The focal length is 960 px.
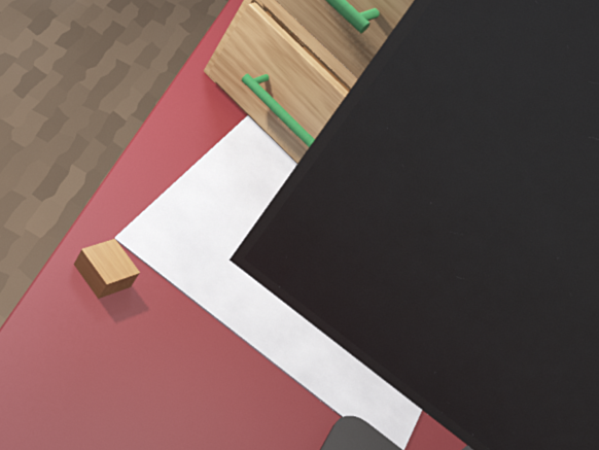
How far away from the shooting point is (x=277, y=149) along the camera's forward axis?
1.114m

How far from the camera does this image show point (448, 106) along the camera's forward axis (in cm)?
60.9

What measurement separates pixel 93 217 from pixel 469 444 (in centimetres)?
40.3

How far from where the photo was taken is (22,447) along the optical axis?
710 millimetres

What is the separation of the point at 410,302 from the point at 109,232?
1.095ft

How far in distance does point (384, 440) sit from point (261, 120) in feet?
1.334

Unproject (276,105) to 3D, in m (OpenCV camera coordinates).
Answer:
(-0.025, -0.130, 1.047)

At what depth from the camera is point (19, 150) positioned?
7.276 ft

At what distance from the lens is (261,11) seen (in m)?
1.064

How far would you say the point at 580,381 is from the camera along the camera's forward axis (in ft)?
2.201

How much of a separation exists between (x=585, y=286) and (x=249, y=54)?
1.844 feet

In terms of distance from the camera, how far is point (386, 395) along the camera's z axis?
938 millimetres

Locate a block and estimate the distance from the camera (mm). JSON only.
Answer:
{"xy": [106, 268], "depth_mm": 838}

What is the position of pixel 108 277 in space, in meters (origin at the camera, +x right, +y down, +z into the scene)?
(-0.167, 0.046, 0.832)

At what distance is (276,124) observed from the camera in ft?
3.598
